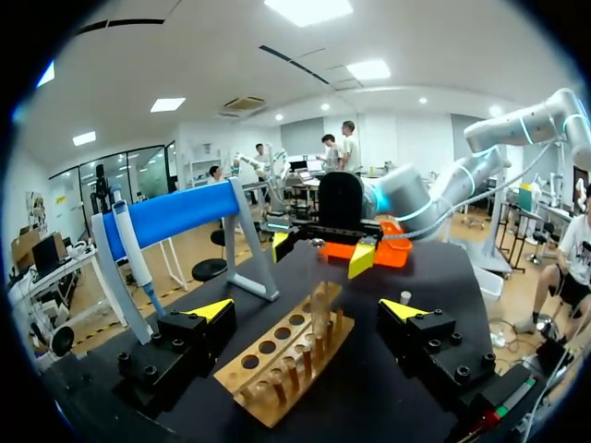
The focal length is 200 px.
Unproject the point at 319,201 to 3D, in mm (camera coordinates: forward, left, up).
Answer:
(301, -21, 45)

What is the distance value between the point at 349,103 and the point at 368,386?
16.488 feet

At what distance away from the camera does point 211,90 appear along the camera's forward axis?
96.98 inches

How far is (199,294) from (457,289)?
660mm

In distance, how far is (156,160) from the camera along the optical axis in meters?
4.17

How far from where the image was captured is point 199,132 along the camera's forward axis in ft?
12.97

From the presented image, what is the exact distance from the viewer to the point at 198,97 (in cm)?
256.0

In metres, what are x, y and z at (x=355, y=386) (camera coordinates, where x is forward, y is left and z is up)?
(0.210, -0.072, -0.223)

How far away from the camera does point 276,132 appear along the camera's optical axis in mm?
6052

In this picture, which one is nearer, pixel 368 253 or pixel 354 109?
pixel 368 253

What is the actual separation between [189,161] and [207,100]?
1.54m

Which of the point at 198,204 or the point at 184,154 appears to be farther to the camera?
the point at 184,154

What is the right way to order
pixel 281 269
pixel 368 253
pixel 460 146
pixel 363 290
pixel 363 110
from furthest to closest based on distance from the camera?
1. pixel 363 110
2. pixel 460 146
3. pixel 281 269
4. pixel 363 290
5. pixel 368 253

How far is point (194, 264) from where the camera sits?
2.23 m

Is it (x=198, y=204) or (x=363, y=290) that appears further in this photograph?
(x=363, y=290)

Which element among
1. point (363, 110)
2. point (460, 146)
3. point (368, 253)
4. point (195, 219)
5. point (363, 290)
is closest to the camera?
point (368, 253)

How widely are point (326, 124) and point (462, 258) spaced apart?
5711 mm

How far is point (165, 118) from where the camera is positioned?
117.65 inches

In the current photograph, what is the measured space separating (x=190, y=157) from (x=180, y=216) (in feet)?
15.64

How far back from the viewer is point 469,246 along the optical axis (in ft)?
6.06

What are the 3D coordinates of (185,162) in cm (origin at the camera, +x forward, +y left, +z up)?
(385.1, 287.0, 163.1)

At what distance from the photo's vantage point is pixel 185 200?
11.17 inches

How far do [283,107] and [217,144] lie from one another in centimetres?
194.5
